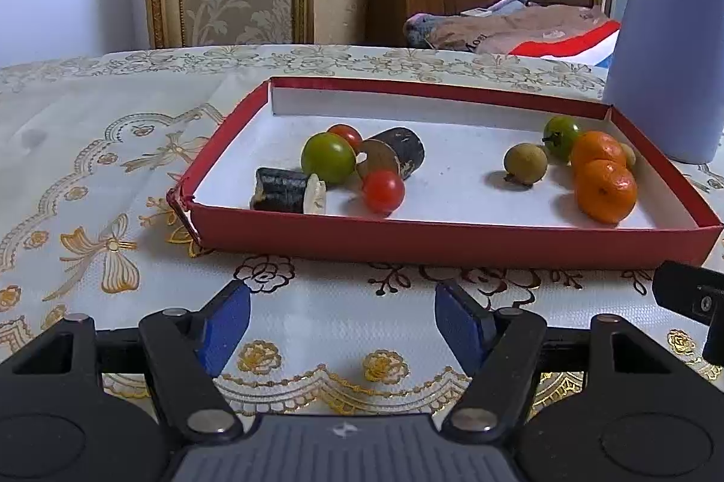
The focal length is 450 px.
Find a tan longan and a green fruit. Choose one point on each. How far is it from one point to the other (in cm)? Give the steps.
Tan longan: pixel (525, 161), depth ≈ 29.1 cm
Green fruit: pixel (328, 153), depth ≈ 28.3 cm
Gap across the image ≈ 13.4 cm
Depth gap = 29.1 − 28.3 = 0.8 cm
Distance = √(gap across the image² + depth gap²) = √(13.4² + 0.8²) = 13.4 cm
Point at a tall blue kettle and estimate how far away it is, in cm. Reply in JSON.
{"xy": [683, 41], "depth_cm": 32.1}
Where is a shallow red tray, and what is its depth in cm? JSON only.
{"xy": [443, 243], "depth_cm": 21.9}
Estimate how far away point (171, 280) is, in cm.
21.8
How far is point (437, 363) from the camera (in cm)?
18.1
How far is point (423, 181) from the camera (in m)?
0.307
